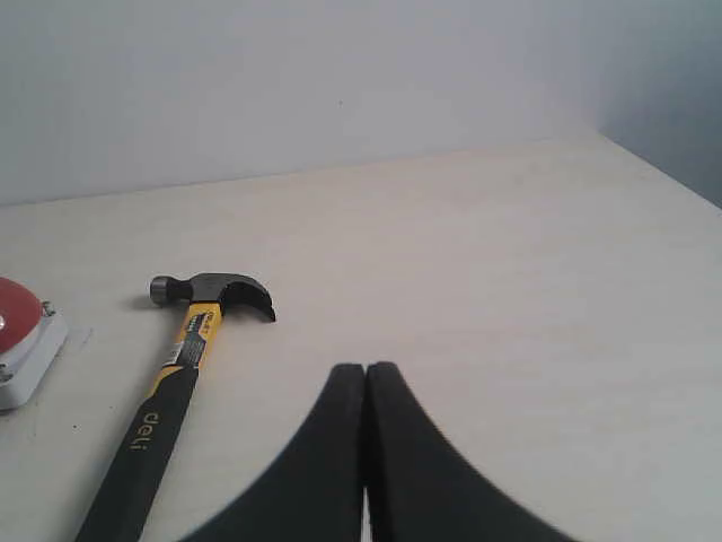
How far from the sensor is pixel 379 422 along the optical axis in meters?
0.091

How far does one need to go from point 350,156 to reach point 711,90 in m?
0.504

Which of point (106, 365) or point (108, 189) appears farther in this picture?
point (108, 189)

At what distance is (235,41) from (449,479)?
0.622 meters

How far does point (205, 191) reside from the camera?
66.5cm

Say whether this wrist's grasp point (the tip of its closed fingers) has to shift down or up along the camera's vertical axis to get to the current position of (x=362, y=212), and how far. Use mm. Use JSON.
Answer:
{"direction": "up", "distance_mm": 74}

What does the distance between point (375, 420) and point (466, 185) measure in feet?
1.886

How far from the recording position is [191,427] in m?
0.355

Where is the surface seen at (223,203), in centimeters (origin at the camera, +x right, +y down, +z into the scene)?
(-15.4, -5.3, 63.3)

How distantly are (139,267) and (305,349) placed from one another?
0.684ft

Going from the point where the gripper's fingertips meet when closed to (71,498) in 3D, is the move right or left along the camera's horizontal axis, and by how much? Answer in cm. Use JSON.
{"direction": "left", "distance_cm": 16.3}

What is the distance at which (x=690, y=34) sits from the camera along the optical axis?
71.6 centimetres

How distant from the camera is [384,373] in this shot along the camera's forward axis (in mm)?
111

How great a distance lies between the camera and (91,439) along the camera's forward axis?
0.350 m

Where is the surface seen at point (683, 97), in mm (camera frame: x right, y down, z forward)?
(440, -208, 763)

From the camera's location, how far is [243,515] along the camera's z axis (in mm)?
65

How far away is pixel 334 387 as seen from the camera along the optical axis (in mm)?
103

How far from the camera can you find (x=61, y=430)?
35.8 centimetres

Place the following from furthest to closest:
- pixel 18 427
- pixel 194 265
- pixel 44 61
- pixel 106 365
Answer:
pixel 44 61, pixel 194 265, pixel 106 365, pixel 18 427

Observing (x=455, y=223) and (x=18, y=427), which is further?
(x=455, y=223)

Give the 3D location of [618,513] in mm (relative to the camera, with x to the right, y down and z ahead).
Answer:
(135, 136, 292)

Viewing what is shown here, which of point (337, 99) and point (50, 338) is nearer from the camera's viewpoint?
point (50, 338)

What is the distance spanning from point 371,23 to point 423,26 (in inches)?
2.44

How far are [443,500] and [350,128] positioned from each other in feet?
2.143

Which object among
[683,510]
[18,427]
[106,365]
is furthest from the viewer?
[106,365]

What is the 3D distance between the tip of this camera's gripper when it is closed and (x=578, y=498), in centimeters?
23.6

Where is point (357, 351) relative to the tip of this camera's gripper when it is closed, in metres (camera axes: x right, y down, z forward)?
(-0.003, 0.041, 0.289)
